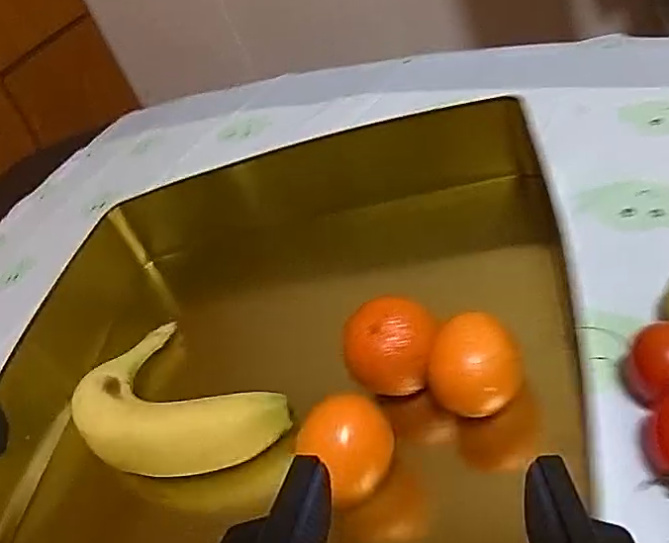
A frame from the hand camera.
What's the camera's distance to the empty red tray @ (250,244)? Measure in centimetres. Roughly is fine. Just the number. Empty red tray not found
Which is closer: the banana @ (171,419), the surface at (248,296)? banana @ (171,419)
